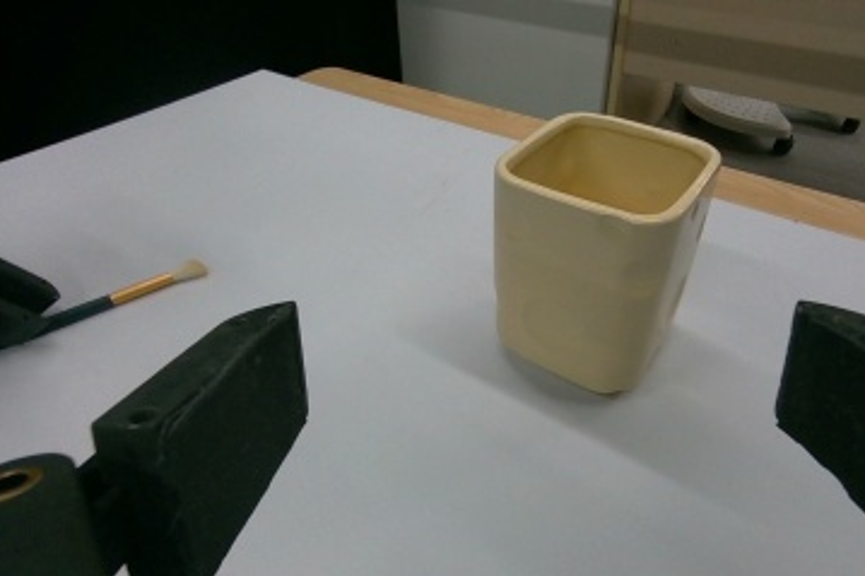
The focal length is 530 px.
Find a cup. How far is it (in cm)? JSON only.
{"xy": [605, 179], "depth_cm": 27.4}
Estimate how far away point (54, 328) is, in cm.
30.1
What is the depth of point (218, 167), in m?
0.448
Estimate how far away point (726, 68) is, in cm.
129.6
